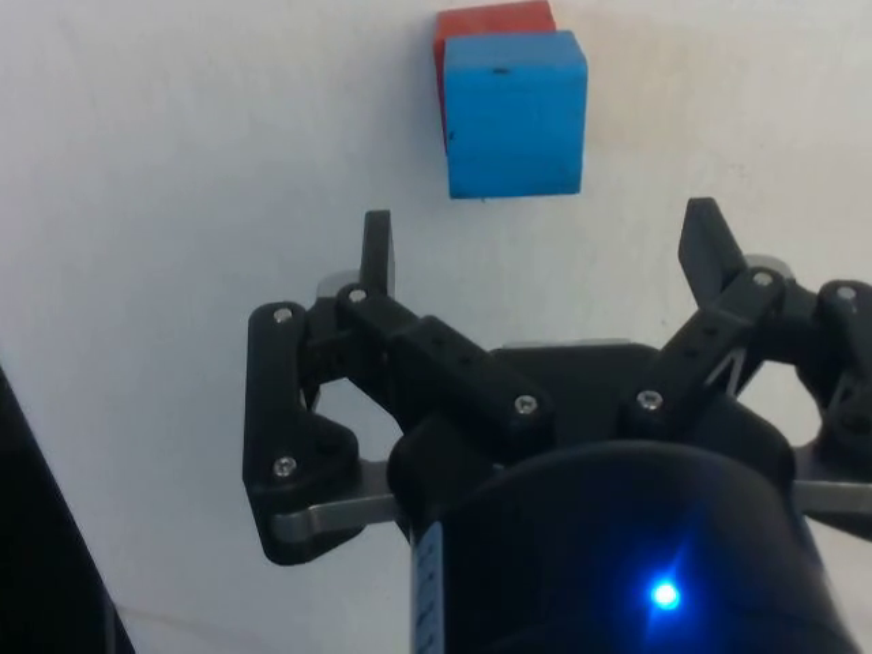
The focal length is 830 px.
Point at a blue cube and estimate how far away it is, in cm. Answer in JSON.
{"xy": [515, 87], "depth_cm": 29.0}
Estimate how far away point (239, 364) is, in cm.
49.3
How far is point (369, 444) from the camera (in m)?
0.521
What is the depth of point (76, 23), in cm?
38.7
